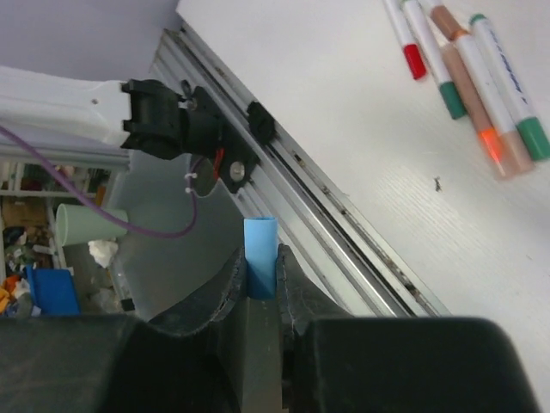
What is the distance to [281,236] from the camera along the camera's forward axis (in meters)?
0.418

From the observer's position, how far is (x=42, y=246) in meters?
2.291

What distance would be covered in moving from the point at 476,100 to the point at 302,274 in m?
0.235

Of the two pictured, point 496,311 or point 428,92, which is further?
point 428,92

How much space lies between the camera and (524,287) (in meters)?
0.243

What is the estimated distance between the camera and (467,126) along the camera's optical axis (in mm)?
270

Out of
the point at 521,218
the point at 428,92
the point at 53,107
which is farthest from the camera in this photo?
the point at 53,107

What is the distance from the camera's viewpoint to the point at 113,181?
833 mm

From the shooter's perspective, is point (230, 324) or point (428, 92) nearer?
point (230, 324)

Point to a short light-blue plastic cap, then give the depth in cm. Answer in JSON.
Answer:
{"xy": [260, 246], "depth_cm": 12.8}

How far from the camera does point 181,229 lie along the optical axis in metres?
0.590

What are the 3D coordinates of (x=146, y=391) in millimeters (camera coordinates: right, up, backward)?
(-16, -22, -41)

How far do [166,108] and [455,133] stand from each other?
0.318m

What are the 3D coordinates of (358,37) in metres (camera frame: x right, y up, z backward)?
(0.083, 0.173, -0.341)

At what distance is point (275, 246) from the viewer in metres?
0.130

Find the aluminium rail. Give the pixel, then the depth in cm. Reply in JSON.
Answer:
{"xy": [344, 224], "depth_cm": 36.6}

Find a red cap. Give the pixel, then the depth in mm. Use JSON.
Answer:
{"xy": [413, 62], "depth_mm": 294}

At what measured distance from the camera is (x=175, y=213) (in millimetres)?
610

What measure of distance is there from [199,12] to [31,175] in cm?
270.4

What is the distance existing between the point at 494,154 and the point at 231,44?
388 millimetres
